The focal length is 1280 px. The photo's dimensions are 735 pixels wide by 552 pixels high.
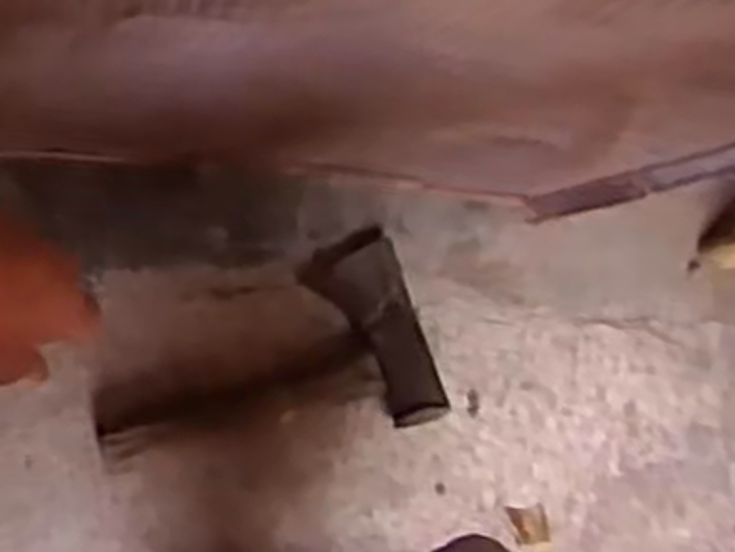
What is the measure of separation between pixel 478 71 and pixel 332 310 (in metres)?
0.34

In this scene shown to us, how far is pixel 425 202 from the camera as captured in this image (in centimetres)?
98.1

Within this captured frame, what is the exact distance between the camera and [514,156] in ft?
2.76

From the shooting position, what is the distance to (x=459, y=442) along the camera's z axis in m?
0.97

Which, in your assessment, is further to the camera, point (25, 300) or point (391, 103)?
point (391, 103)

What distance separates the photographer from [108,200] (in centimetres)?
90.9

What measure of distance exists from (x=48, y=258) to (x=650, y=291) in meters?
0.60

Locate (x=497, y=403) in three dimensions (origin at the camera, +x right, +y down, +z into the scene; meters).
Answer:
(0.095, 0.095, 0.983)

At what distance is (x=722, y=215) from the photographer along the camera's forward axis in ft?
3.46

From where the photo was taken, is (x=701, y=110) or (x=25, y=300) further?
(x=701, y=110)

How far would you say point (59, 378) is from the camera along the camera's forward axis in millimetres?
878

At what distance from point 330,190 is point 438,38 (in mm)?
392

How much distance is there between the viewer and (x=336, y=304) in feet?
3.09

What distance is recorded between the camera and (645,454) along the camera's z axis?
3.335 feet

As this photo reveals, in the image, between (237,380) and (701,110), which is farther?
(237,380)

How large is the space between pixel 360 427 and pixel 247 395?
0.285 feet

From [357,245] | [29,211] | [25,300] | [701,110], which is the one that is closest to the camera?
[25,300]

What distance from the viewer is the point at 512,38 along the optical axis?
576 mm

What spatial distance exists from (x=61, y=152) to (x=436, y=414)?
0.32m

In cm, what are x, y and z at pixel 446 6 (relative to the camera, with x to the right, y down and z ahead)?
(3.1, -11.1, 54.5)

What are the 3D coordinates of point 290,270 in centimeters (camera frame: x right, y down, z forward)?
(-5.7, -0.4, 94.2)

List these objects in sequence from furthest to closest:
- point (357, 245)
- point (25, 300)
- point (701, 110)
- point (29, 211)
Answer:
point (357, 245)
point (29, 211)
point (701, 110)
point (25, 300)

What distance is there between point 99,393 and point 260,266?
0.15 meters
